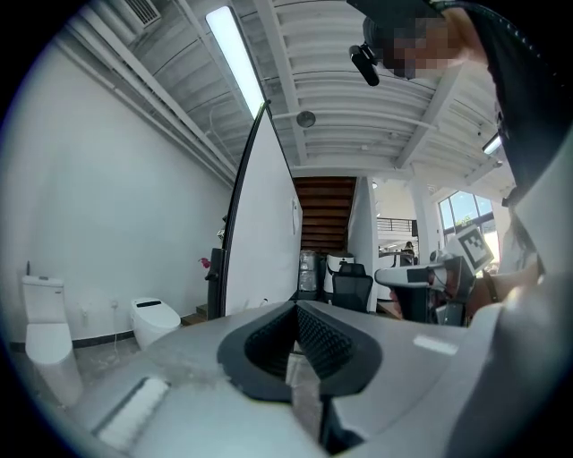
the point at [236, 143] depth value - 198.6 centimeters.
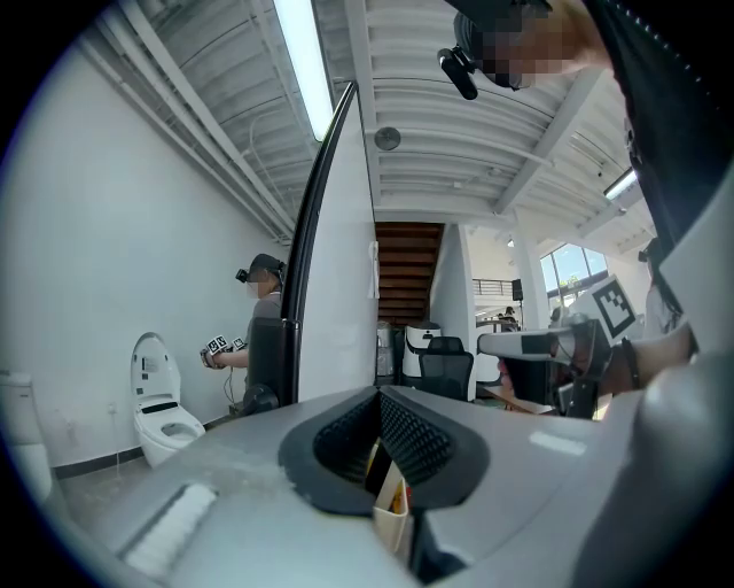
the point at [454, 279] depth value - 235.7 centimeters.
